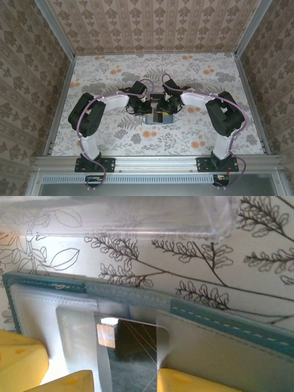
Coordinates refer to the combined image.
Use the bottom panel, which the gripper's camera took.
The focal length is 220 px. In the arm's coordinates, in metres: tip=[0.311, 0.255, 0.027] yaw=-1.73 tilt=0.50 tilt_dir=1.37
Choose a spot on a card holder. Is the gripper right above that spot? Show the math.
Card holder: at (235, 323)
Where the gripper would land: (131, 370)
Gap right in the image ≈ 0.037 m
Gap up in the image ≈ 0.031 m
Image right, in the arm's axes = (cos(yaw), sin(yaw)) = (cos(-1.73), sin(-1.73)) = (-0.159, -0.987)
Image up, in the arm's axes = (-sin(yaw), cos(yaw)) = (0.987, -0.159)
Move = gap right · image right + gap up · image up = 0.037 · (-0.159, -0.987) + 0.031 · (0.987, -0.159) = (0.025, -0.041) m
Target = tip + move = (0.311, 0.255) + (0.025, -0.041) = (0.336, 0.214) m
Length of the move = √(0.025² + (-0.041)²) = 0.048 m
Lined up (within 0.02 m)? 0.048 ≥ 0.02, so no
